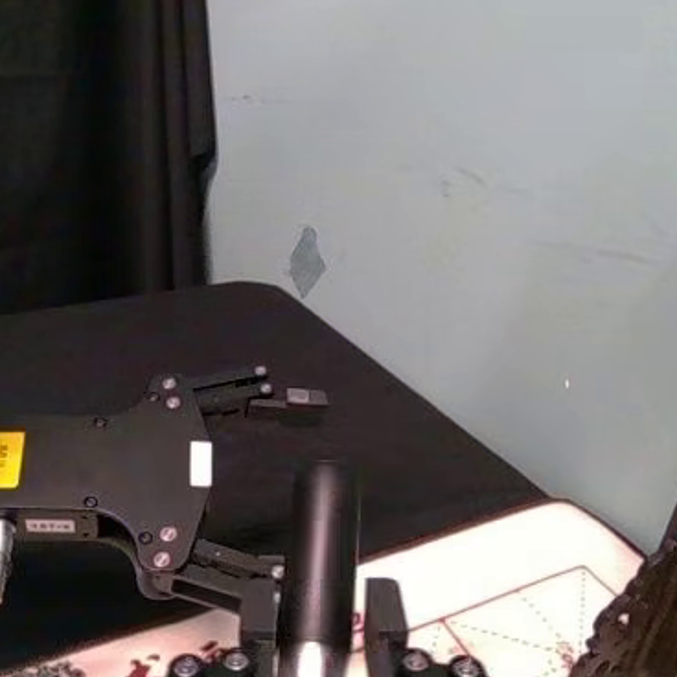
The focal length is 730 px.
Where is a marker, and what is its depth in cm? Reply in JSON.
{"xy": [322, 541], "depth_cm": 16.4}
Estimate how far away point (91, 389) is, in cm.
58.3
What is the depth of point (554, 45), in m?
0.42
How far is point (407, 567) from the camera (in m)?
0.41
